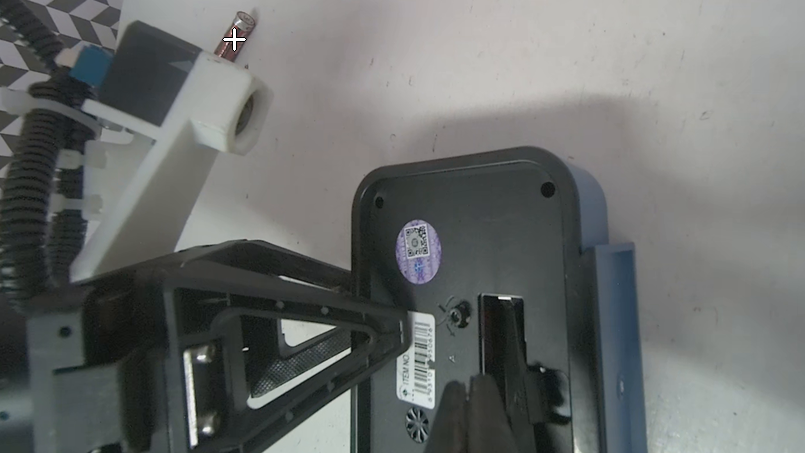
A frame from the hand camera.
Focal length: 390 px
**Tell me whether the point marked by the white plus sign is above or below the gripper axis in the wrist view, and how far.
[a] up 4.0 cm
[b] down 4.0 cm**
a

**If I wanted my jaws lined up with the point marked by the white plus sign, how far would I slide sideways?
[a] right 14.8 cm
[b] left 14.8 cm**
b

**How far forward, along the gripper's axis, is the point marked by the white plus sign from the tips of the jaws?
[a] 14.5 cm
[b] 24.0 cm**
b

